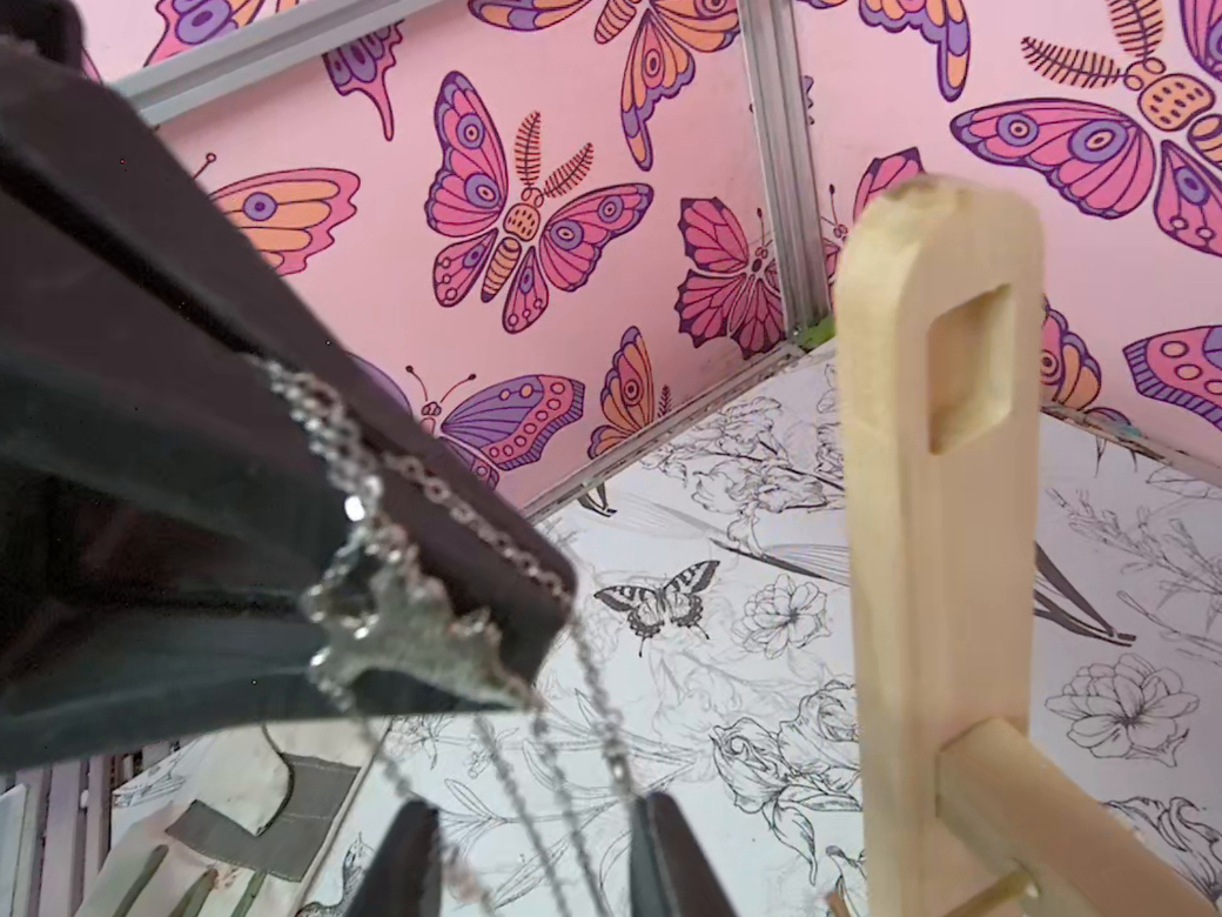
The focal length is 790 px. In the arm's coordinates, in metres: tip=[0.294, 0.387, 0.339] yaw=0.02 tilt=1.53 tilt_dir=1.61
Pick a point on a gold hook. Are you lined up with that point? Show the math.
Gold hook: at (1011, 888)
Going straight down, the gripper lands at: (537, 843)
Offset right in the picture: about 0.064 m
Offset up in the picture: about 0.024 m (as if seen from straight overhead; perspective puts the point's pixel below the landing spot)
Picture right, in the arm's axes = (cos(yaw), sin(yaw)) = (cos(0.02), sin(0.02)) = (1.000, 0.020)
Picture up, in the arm's axes = (-sin(yaw), cos(yaw)) = (-0.020, 1.000)
Move = offset right * picture right + offset up * picture up = 0.064 * (1.000, 0.020) + 0.024 * (-0.020, 1.000) = (0.064, 0.025) m
Target = tip + move = (0.294, 0.387) + (0.064, 0.025) = (0.358, 0.412) m
Distance to move = sqrt(0.064^2 + 0.025^2) = 0.069 m
Lined up (within 0.02 m)? 0.069 >= 0.02, so no
